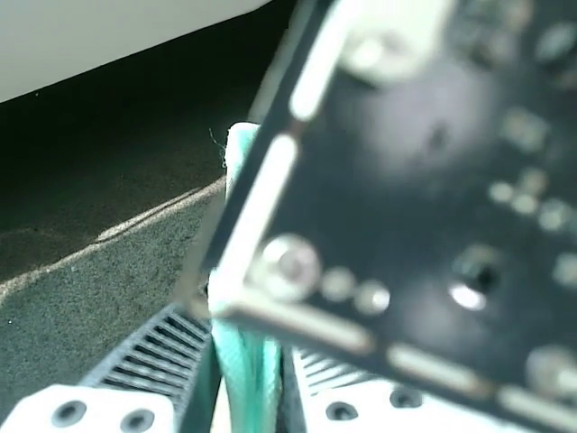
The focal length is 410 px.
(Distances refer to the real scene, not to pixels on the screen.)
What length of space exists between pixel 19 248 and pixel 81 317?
0.082 metres

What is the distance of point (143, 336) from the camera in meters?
0.098

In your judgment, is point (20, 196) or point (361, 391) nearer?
point (361, 391)

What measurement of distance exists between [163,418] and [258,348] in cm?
3.9

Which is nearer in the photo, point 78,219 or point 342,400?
point 342,400

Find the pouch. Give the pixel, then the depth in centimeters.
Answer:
[244,378], 10.4 centimeters

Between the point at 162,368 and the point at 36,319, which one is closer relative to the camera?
the point at 162,368

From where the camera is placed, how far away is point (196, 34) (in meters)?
0.422

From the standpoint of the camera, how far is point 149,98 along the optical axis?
393mm

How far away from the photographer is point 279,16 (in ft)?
1.428

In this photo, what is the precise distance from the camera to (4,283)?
32.3cm

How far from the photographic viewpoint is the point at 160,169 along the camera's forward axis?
0.365m

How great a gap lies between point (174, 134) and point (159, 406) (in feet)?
1.099

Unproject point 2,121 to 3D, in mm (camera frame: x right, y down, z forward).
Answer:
(-266, -89, 377)

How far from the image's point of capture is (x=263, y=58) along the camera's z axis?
41.4cm

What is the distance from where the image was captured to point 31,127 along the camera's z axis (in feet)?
1.234

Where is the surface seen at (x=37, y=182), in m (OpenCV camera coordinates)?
(-0.219, -0.030, 0.356)

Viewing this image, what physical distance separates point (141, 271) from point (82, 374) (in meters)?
0.084
